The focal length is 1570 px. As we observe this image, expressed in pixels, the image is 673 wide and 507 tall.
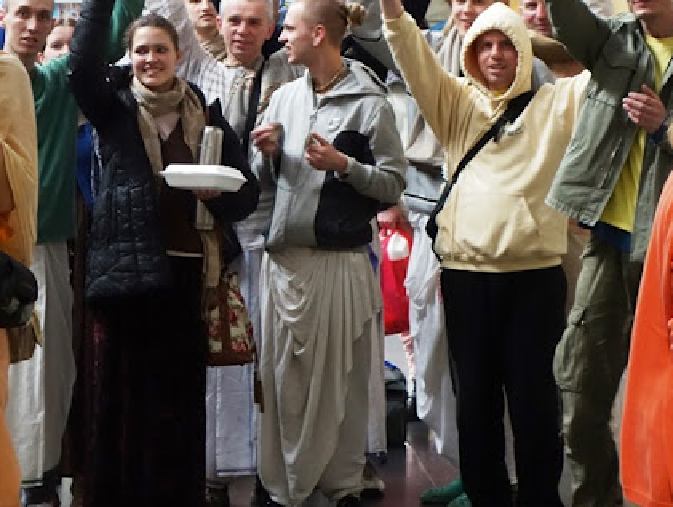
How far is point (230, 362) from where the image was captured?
534cm

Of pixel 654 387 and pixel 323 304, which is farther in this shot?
pixel 323 304

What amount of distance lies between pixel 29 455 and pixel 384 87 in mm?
1827

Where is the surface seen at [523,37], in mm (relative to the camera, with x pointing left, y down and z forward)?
(-630, -727, 5311)

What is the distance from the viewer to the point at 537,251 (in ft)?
17.4

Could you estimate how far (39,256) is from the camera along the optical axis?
215 inches

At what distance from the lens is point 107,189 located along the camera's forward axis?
5247mm

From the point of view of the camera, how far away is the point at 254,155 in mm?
5723

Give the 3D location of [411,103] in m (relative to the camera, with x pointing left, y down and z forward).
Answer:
(-0.30, -0.61, 6.39)

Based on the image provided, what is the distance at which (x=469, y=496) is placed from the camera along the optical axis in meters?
5.58

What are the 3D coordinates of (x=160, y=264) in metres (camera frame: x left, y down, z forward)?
(0.58, 0.04, 5.17)

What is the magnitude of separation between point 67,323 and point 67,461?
1.64ft

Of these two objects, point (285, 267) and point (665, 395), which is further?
point (285, 267)

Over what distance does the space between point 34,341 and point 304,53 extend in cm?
173

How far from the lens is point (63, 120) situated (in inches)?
214

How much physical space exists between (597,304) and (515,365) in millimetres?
452

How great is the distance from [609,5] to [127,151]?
1957mm

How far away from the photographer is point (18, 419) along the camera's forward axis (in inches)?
217

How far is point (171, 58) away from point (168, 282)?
776 mm

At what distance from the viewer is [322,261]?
18.3ft
